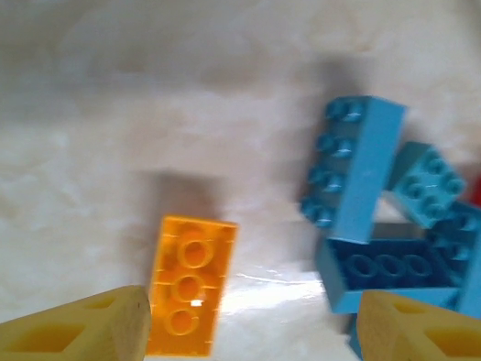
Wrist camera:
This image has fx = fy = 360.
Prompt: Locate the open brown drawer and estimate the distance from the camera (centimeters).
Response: not in frame

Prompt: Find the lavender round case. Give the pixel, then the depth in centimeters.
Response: lavender round case not visible

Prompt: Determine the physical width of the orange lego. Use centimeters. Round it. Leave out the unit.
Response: 3

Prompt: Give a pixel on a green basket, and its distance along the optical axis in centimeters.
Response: no green basket visible

